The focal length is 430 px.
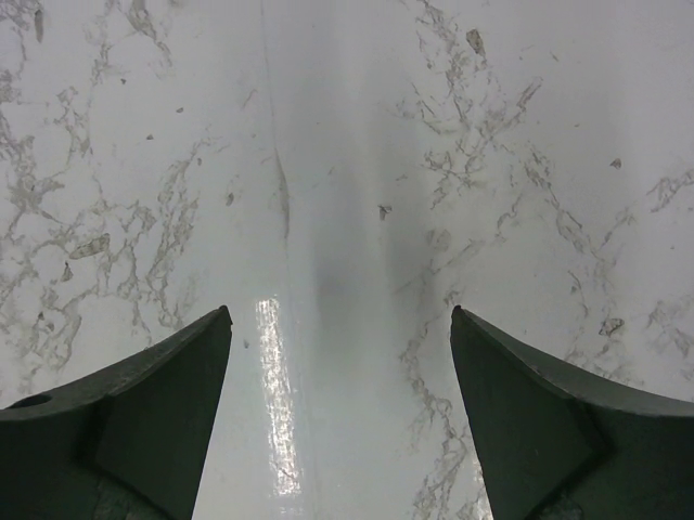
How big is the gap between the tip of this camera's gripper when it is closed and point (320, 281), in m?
0.078

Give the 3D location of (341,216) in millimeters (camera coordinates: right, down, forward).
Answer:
(-2, -24, 225)

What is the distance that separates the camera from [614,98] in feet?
0.699

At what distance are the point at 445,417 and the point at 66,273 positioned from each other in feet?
0.736

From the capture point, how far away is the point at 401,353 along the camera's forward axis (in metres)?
0.220

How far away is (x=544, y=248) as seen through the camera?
0.703 ft

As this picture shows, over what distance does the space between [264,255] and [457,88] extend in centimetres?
13.5

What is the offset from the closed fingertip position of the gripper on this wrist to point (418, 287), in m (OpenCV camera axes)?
(0.040, -0.007, 0.071)

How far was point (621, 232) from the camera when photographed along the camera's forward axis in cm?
21.1

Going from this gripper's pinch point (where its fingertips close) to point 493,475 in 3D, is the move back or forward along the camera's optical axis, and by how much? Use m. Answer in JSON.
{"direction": "back", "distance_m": 0.041}

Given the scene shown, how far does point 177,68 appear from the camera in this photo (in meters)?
0.237

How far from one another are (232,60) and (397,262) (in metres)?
0.145

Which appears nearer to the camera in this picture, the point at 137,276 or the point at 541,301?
the point at 541,301

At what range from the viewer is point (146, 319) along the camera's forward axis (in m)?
0.234

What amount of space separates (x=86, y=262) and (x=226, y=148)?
0.339ft

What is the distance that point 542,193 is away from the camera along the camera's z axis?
21.5cm

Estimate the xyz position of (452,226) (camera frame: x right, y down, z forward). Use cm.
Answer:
(5.6, -1.8, 21.9)

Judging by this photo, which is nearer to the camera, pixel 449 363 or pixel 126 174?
pixel 449 363

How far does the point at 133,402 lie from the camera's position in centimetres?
8.1

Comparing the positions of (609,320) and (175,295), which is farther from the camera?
(175,295)

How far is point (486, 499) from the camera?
0.213 m

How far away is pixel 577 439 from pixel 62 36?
0.313 meters

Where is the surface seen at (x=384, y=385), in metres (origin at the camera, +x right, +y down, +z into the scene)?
(0.020, 0.065, 0.220)

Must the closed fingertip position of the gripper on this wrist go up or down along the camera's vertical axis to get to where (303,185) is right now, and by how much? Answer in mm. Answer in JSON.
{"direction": "up", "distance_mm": 61}

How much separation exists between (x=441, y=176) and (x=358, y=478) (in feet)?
0.538
